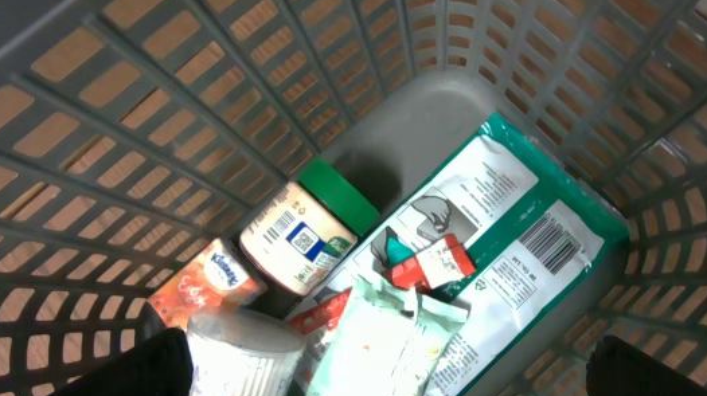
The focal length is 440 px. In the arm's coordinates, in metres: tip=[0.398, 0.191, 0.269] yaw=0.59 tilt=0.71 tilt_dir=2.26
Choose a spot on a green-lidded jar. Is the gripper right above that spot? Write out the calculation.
Green-lidded jar: at (304, 231)
Going straight down, the gripper lands at: (419, 329)
Offset right in the picture ≈ -0.075 m
Offset up in the picture ≈ 0.064 m
Picture right, in the arm's axes = (cos(yaw), sin(yaw)) = (cos(0.59), sin(0.59)) = (0.831, 0.556)
Picture up, in the arm's axes = (-sin(yaw), cos(yaw)) = (-0.556, 0.831)
Move = offset right * picture right + offset up * picture up = -0.075 * (0.831, 0.556) + 0.064 * (-0.556, 0.831) = (-0.098, 0.011) m
Target = tip + move = (0.398, 0.191) + (-0.098, 0.011) = (0.300, 0.202) m
Distance to move = sqrt((-0.098)^2 + 0.011^2) = 0.099 m
Lined up (within 0.02 m)? 0.099 >= 0.02, so no
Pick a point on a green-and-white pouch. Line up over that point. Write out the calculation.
Green-and-white pouch: at (527, 231)
Going straight down, the gripper lands at: (419, 329)
Offset right in the picture ≈ 0.081 m
Offset up in the picture ≈ 0.071 m
Picture right, in the arm's axes = (cos(yaw), sin(yaw)) = (cos(0.59), sin(0.59)) = (0.831, 0.556)
Picture up, in the arm's axes = (-sin(yaw), cos(yaw)) = (-0.556, 0.831)
Move = offset right * picture right + offset up * picture up = 0.081 * (0.831, 0.556) + 0.071 * (-0.556, 0.831) = (0.028, 0.104) m
Target = tip + move = (0.398, 0.191) + (0.028, 0.104) = (0.426, 0.295) m
Distance to move = sqrt(0.028^2 + 0.104^2) = 0.108 m
Lined up to begin with (within 0.02 m)? 0.108 >= 0.02, so no
